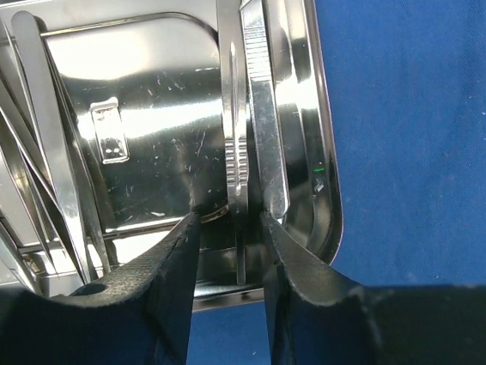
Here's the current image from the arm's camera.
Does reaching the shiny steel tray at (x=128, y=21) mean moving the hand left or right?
Left.
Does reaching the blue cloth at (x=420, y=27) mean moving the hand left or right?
Right.
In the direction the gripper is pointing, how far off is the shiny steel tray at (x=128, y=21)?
Roughly 2.1 in.
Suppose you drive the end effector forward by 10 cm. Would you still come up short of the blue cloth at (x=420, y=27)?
Nope.
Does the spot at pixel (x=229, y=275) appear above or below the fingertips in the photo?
Below.
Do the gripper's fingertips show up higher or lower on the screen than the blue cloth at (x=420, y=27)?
Lower.
